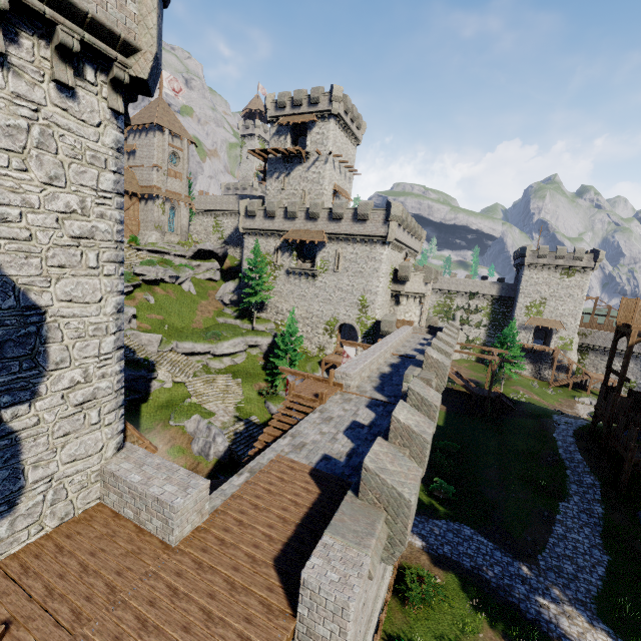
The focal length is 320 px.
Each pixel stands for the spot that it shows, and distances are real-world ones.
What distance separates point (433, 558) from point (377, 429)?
12.1 m

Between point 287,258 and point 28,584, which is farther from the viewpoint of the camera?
point 287,258

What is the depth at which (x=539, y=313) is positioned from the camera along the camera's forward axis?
57.0m

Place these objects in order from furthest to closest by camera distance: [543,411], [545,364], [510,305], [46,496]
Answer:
1. [510,305]
2. [545,364]
3. [543,411]
4. [46,496]

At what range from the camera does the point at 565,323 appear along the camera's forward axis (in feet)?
182

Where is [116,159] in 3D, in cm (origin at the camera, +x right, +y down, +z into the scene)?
(-451, -356, 709)

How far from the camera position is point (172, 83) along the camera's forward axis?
47469 mm

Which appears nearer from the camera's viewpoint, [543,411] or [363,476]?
[363,476]

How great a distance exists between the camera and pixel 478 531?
70.4ft

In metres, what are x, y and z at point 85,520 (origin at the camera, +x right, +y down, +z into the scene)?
(-5.41, 4.60, 7.38)

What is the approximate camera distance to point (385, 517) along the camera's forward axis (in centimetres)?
713

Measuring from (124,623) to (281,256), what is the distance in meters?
38.0

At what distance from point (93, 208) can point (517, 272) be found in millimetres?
71644

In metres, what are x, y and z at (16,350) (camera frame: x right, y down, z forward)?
(-5.66, 0.55, 5.97)

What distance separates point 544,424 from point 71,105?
42131 mm

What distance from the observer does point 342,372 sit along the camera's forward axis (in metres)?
16.9

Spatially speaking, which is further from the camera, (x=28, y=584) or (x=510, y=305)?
(x=510, y=305)

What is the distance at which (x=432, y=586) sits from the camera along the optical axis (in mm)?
16141

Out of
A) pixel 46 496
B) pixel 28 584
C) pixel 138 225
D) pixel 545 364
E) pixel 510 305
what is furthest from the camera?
pixel 510 305

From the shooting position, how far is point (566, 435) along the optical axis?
101 ft

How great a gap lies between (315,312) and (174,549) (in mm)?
33485

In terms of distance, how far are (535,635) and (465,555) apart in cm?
445

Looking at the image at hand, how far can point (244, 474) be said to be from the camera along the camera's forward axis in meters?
9.58
